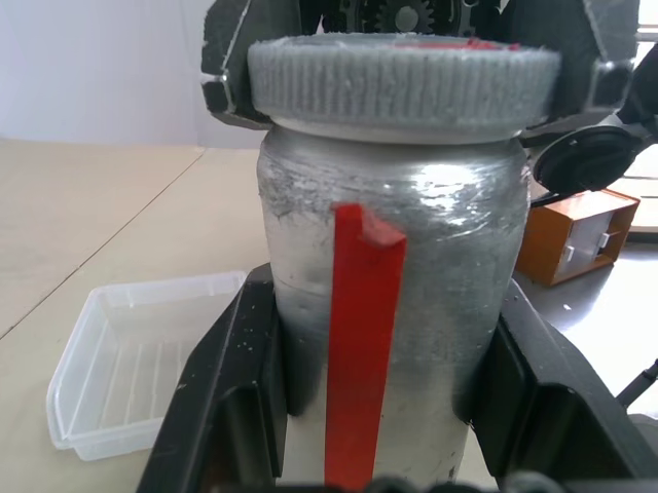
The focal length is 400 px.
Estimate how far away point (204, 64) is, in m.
0.057
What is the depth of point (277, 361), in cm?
6.8
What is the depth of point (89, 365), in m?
0.238
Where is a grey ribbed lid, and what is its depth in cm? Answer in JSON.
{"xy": [373, 77], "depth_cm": 5.2}
